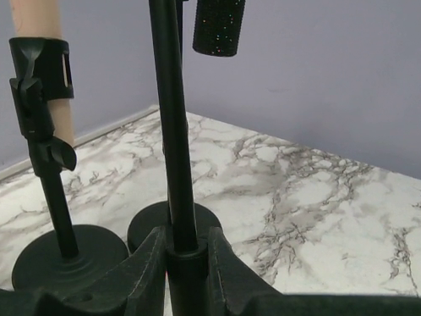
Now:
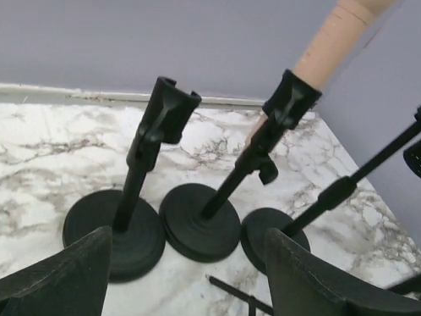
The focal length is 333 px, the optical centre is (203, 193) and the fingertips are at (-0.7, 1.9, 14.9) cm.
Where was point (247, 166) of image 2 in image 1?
[45, 165]
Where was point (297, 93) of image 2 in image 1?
[32, 53]
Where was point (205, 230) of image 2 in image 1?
[76, 268]
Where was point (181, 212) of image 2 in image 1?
[36, 270]
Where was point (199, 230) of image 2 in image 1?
[67, 274]
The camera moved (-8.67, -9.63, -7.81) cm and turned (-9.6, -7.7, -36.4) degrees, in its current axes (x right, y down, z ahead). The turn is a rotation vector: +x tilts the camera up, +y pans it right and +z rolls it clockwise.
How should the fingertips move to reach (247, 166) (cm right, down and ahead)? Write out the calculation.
Same point in image 1: (45, 165)
Lens distortion: small
With the camera's turn undone = (45, 165) rotated by (9.6, 7.7, 36.4) degrees = (152, 37)
Disparity in y = 37 - 166 = -129 px
Pixels from centre = 37 - 193 = -156 px
Depth = (focal length * move down - pixels from centre * move ahead) / disparity = (333 * (-9.63) - (-156) * (-7.81)) / (-129) = (-3206.79 - 1218.36) / (-129) = -4425.15 / (-129) = 34.3 cm
Right of the camera = (x - centre x) * depth / focal length = (247 - 203) * 34.3 / 333 = 4.5 cm
Down from the camera = (y - centre y) * depth / focal length = (166 - 193) * 34.3 / 333 = -2.8 cm
From the fingertips = (right, down, depth) - fingertips = (4.5, -2.8, 34.3) - (-0.7, 1.9, 14.9) = (5.2, -4.7, 19.4) cm
If I closed now, would that point be between the fingertips? no
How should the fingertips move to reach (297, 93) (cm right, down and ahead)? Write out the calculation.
Same point in image 1: (32, 53)
Lens distortion: small
With the camera's turn undone = (32, 53) rotated by (9.6, 7.7, 36.4) degrees = (206, -77)
Disparity in y = -77 - 93 = -170 px
Pixels from centre = -77 - 193 = -270 px
Depth = (focal length * move down - pixels from centre * move ahead) / disparity = (333 * (-9.63) - (-270) * (-7.81)) / (-170) = (-3206.79 - 2108.7) / (-170) = -5315.49 / (-170) = 31.3 cm
Right of the camera = (x - centre x) * depth / focal length = (297 - 203) * 31.3 / 333 = 8.8 cm
Down from the camera = (y - centre y) * depth / focal length = (93 - 193) * 31.3 / 333 = -9.4 cm
From the fingertips = (right, down, depth) - fingertips = (8.8, -9.4, 31.3) - (-0.7, 1.9, 14.9) = (9.5, -11.3, 16.4) cm
If I closed now, would that point be between the fingertips? no
